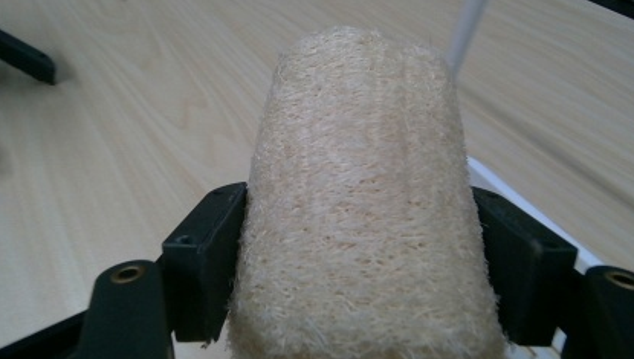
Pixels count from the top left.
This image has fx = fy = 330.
Compare the depth of the spot at pixel (443, 74) and the spot at pixel (567, 191); which is closer to the camera?
Options: the spot at pixel (567, 191) | the spot at pixel (443, 74)
the spot at pixel (443, 74)
From this vantage point, how far off is the loofah sponge at (361, 219)?
Options: 559 millimeters | 121 millimeters | 260 millimeters | 56 millimeters
56 millimeters
Please compare the spot at pixel (223, 133) and the spot at pixel (210, 284) and say which is nearer to the camera.
Options: the spot at pixel (210, 284) | the spot at pixel (223, 133)
the spot at pixel (210, 284)
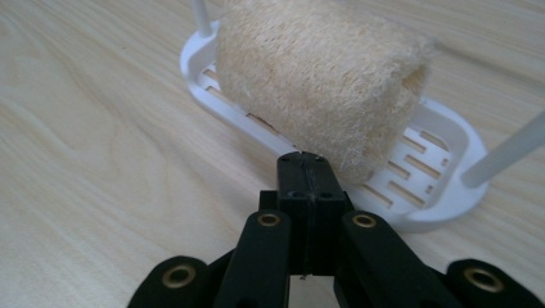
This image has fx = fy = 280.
Compare the depth of the spot at pixel (143, 62) and the loofah sponge at (321, 81); which is closer to the camera?
Options: the spot at pixel (143, 62) | the loofah sponge at (321, 81)
the loofah sponge at (321, 81)
From this vantage point, how far off is the spot at pixel (166, 27)?
Options: 90 millimeters | 194 millimeters
194 millimeters
Please compare the spot at pixel (370, 93) and the spot at pixel (513, 167) and say which is nearer to the camera.
Options: the spot at pixel (513, 167) | the spot at pixel (370, 93)
the spot at pixel (370, 93)
